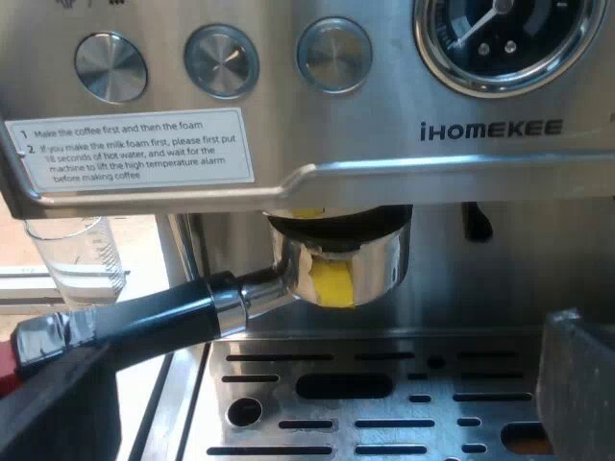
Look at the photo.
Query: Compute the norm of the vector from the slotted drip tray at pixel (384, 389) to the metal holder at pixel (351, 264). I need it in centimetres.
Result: I'd say 13.4 centimetres.
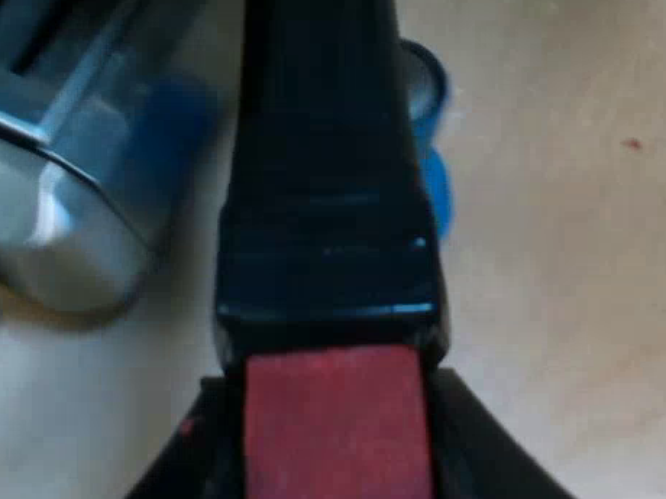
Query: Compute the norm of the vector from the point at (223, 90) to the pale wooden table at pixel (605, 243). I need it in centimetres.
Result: I'd say 12.1 centimetres.
